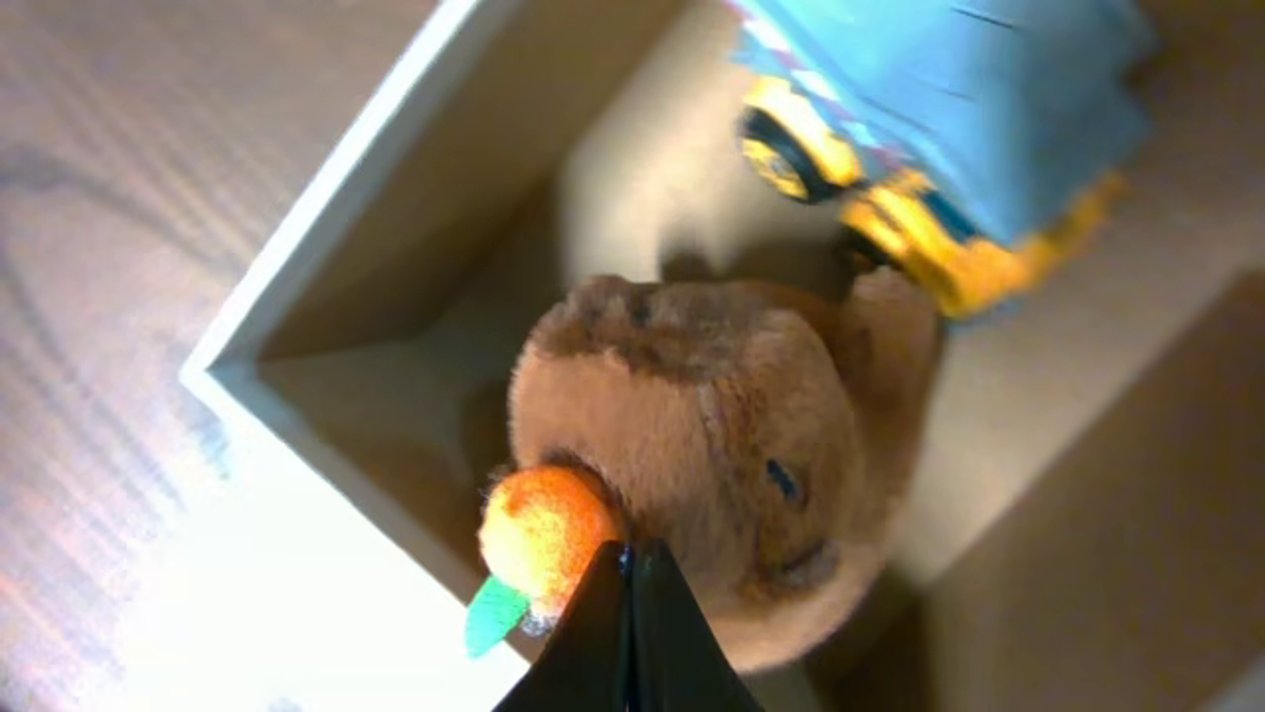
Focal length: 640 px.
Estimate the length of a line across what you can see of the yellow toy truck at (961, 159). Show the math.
Physical size ≈ 8.8 cm
Endpoints: (750, 159), (1125, 159)
Size in pixels = 1125 − 750 = 375 px
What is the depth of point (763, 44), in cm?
14.8
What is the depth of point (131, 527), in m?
0.24
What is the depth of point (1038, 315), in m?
0.20
